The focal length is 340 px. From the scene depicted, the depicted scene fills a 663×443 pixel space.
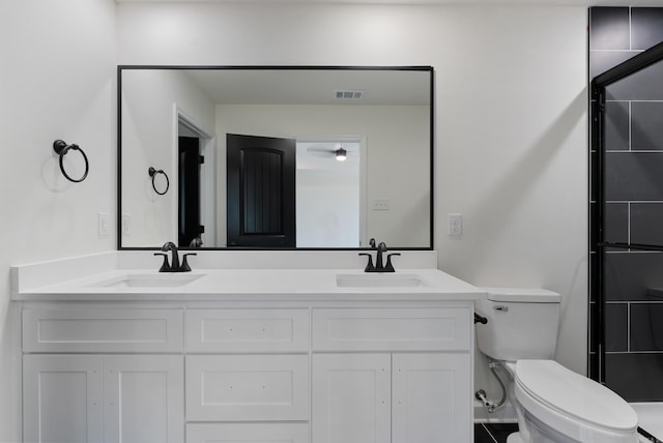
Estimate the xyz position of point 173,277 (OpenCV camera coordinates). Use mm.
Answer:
(-790, 282, 1686)

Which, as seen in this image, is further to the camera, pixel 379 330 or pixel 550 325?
pixel 550 325

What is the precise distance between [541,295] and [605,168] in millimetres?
804

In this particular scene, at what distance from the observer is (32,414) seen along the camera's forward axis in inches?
50.6

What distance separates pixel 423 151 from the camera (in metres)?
1.88

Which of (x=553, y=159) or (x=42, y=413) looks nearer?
(x=42, y=413)

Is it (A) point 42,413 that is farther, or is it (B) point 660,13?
(B) point 660,13

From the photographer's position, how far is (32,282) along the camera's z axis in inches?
51.1

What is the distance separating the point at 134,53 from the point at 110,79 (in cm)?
20

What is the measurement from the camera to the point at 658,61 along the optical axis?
1.53 metres

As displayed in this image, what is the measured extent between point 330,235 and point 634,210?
1.66m

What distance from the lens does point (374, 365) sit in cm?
132

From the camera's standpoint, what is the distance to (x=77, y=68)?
1553 mm

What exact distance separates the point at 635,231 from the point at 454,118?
1159 millimetres

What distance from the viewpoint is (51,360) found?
4.21 feet

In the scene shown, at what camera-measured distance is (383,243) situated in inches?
70.4

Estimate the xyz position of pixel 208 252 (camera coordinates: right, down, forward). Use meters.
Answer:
(-0.68, 0.17, 1.86)

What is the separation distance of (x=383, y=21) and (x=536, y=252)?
154cm

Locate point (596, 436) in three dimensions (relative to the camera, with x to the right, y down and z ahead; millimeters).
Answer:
(872, 708, 1111)

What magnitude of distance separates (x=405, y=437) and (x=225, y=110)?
5.86ft

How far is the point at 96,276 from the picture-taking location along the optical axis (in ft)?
5.29
